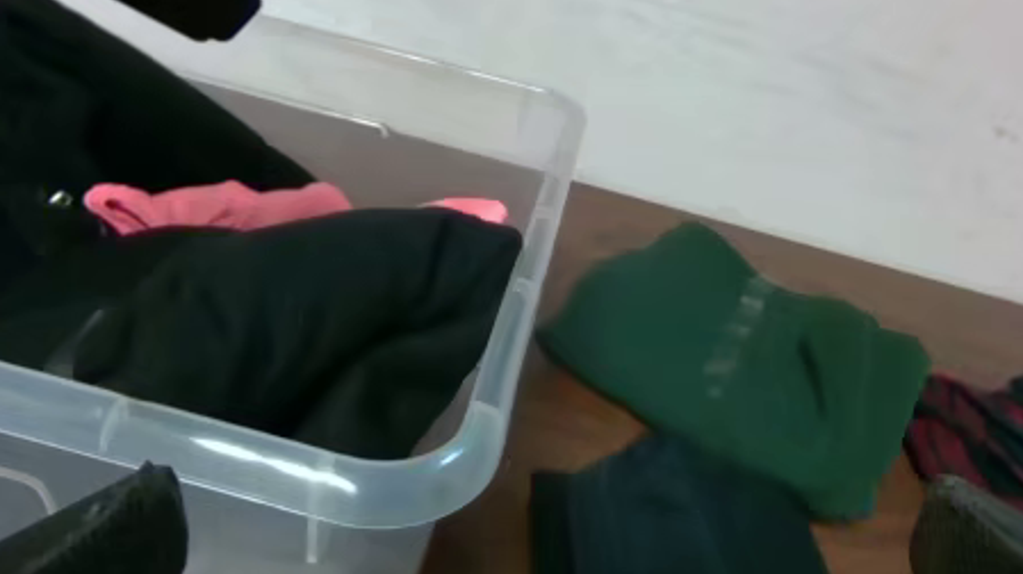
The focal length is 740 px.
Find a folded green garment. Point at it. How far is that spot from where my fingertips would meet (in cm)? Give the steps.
Where the fingertips would meet: pixel (545, 532), depth ≈ 9.5 cm
Folded green garment: pixel (739, 367), depth ≈ 35.7 cm
Ahead = object depth − fingertip depth = 35.7 − 9.5 = 26.2 cm
Right of the fingertips ≈ 9.3 cm
Down from the fingertips ≈ 1.7 cm
Straight-line distance = √(ahead² + right² + down²) = √(26.2² + 9.3² + 1.7²) = 27.9 cm
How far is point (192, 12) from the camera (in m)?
0.153
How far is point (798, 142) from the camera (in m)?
0.574
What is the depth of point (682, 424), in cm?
35.2
